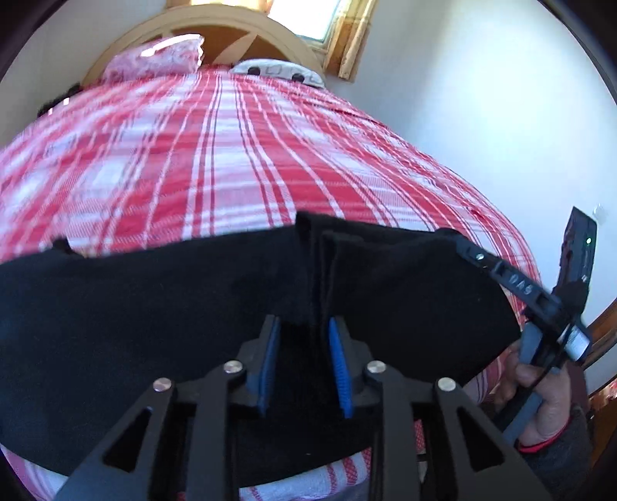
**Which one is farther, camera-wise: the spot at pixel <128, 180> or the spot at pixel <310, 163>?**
The spot at pixel <310, 163>.

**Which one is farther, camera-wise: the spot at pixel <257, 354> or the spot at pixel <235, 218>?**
The spot at pixel <235, 218>.

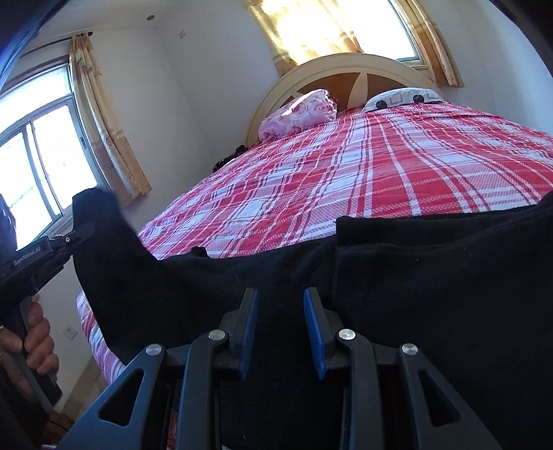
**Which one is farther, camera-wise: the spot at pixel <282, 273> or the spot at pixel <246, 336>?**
The spot at pixel <282, 273>.

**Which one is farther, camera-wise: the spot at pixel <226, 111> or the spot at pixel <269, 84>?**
The spot at pixel <226, 111>.

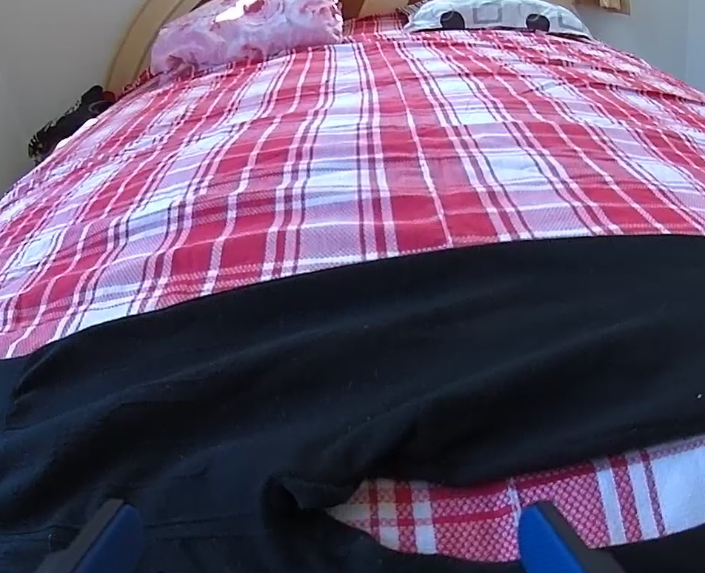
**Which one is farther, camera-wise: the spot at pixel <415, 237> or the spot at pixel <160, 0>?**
The spot at pixel <160, 0>.

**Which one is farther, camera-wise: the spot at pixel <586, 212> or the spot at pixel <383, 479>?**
The spot at pixel <586, 212>.

